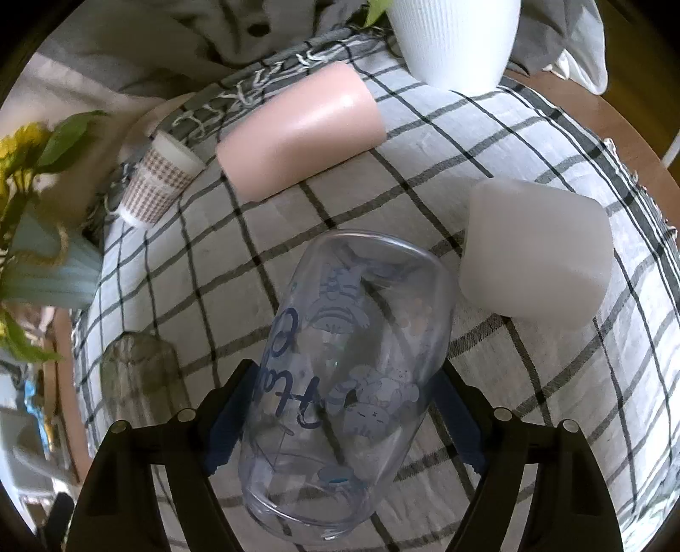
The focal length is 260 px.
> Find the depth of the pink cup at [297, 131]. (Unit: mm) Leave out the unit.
141
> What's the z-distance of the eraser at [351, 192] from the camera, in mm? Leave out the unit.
No eraser in this image.
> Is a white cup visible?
Yep.
